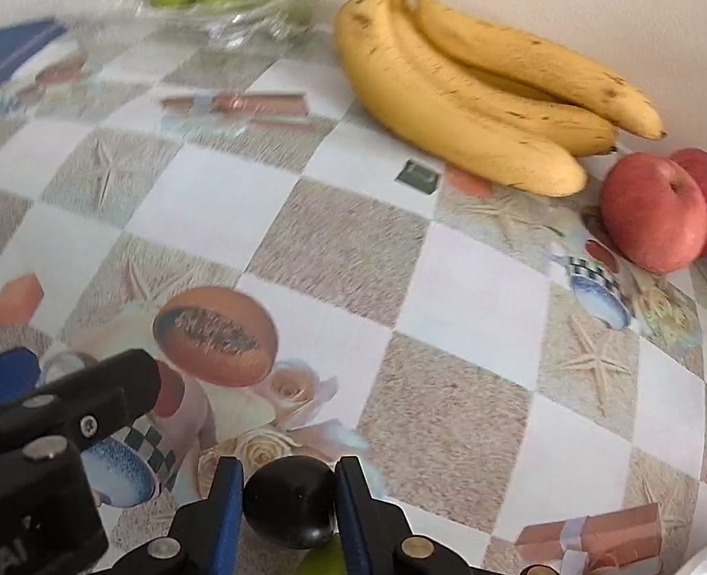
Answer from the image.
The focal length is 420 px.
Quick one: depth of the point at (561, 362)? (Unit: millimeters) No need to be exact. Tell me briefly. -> 177 mm.
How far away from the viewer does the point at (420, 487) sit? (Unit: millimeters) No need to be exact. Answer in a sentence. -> The point at (420, 487) sits about 142 mm away.
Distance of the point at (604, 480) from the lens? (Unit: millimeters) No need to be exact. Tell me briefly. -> Approximately 153 mm.
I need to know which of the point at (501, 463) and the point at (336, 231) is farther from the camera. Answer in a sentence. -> The point at (336, 231) is farther.
